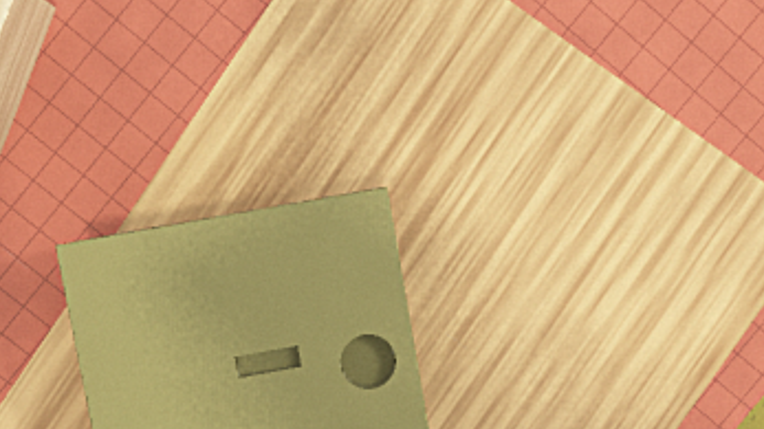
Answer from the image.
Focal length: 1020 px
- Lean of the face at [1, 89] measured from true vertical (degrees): 0 degrees
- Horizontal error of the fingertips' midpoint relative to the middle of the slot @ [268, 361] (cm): 2 cm
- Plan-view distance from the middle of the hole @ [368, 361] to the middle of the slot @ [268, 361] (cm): 4 cm
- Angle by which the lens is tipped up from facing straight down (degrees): 4 degrees
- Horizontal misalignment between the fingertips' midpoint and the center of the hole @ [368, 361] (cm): 3 cm
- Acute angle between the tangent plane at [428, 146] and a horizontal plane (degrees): 0 degrees
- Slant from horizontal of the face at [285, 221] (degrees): 0 degrees
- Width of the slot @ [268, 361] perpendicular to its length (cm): 1 cm
